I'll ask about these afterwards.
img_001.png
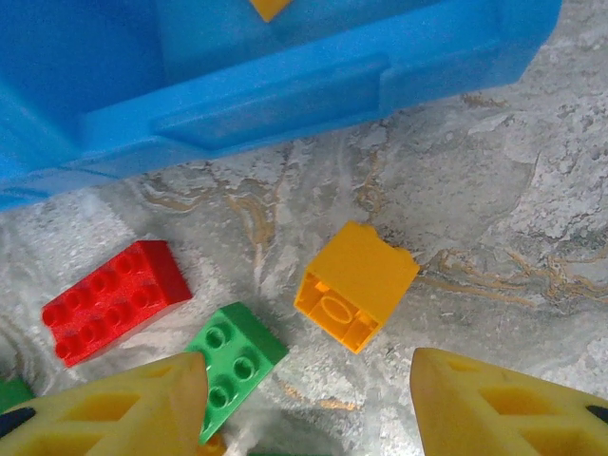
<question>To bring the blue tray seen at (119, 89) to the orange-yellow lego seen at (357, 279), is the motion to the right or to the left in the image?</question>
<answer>right</answer>
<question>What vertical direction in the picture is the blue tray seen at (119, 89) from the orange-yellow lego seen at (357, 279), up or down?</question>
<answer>up</answer>
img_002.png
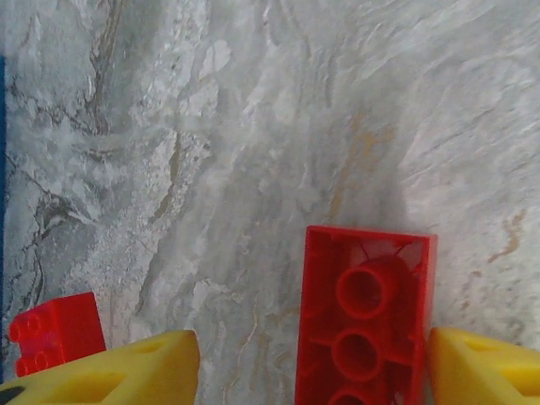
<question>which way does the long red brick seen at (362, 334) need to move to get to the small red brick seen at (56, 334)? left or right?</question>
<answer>left</answer>
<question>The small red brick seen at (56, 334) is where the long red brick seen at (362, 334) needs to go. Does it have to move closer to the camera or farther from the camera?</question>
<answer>farther</answer>
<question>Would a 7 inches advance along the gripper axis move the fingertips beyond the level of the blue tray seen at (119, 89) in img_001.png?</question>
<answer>yep</answer>
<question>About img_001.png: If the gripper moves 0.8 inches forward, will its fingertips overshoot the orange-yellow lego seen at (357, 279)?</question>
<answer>nope</answer>
